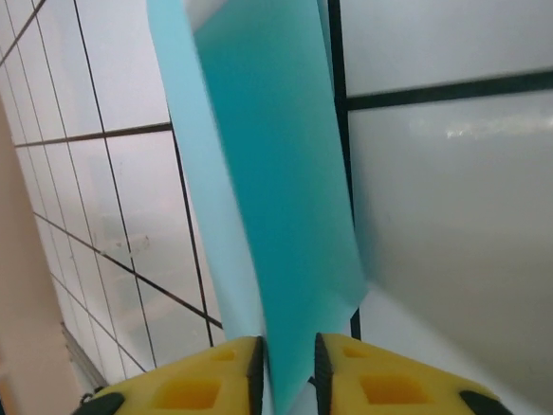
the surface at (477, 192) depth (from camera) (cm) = 8.1
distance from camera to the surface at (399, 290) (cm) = 10.2
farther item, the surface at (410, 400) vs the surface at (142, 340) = surface at (142, 340)
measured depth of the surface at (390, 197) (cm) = 9.8
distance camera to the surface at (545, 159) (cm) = 7.0
